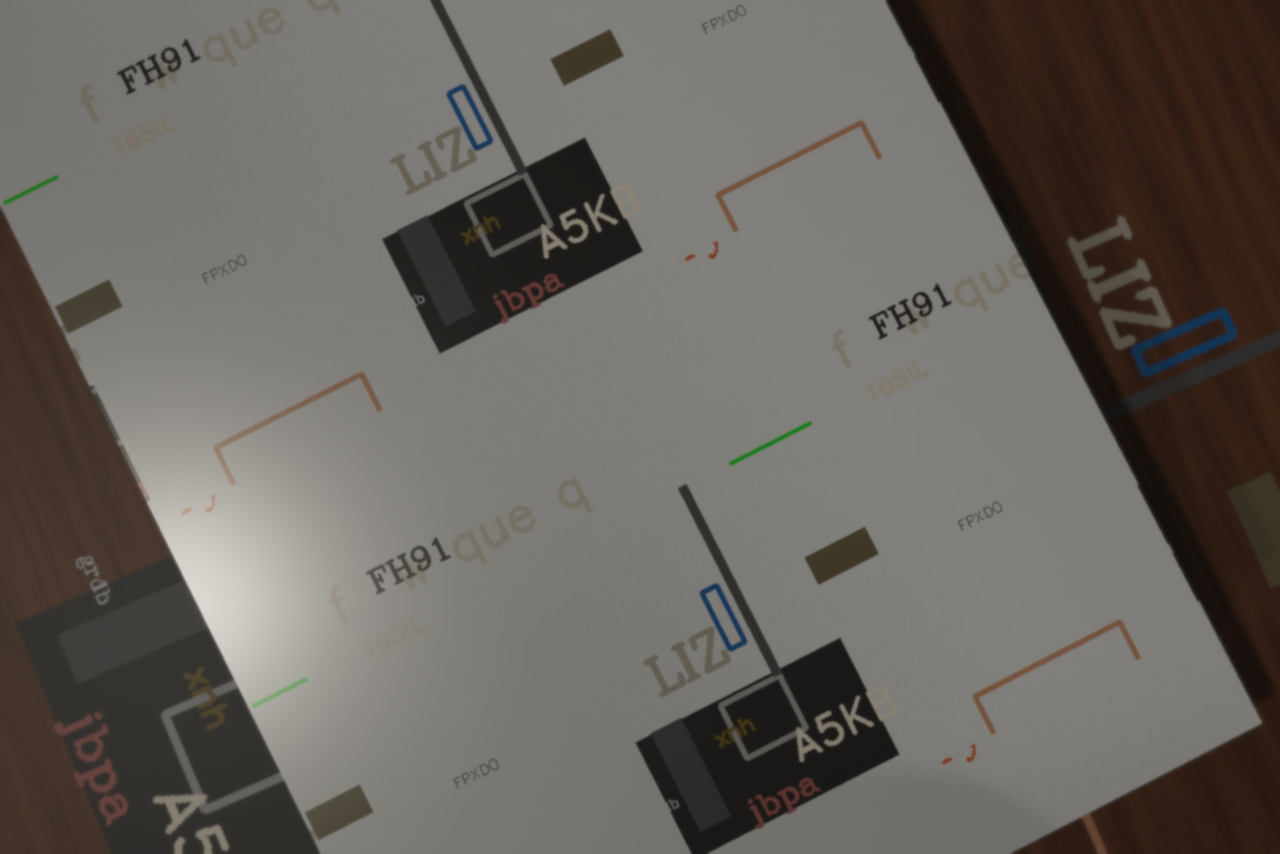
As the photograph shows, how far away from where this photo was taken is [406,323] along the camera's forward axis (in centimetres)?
29.4

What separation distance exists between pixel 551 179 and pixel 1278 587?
0.545 feet

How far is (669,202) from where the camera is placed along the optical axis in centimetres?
29.6

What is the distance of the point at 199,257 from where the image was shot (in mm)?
295

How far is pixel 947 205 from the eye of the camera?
0.296m

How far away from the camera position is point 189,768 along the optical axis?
0.323m

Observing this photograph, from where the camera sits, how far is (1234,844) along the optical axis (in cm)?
32.4

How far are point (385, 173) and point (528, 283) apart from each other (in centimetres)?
3.3

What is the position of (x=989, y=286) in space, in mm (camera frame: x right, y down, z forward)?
(63, -25, 295)

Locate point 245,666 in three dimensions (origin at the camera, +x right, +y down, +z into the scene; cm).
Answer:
(-7.1, 4.3, 29.1)

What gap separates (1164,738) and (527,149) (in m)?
0.156

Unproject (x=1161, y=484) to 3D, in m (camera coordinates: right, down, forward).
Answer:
(0.105, 0.012, 0.327)

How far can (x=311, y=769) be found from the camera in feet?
0.954

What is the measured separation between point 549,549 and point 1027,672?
8.9 centimetres

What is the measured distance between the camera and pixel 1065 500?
0.294m

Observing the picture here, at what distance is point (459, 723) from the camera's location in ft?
0.955

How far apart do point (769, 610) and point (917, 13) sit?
0.419 feet

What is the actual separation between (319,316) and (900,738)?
12.9cm
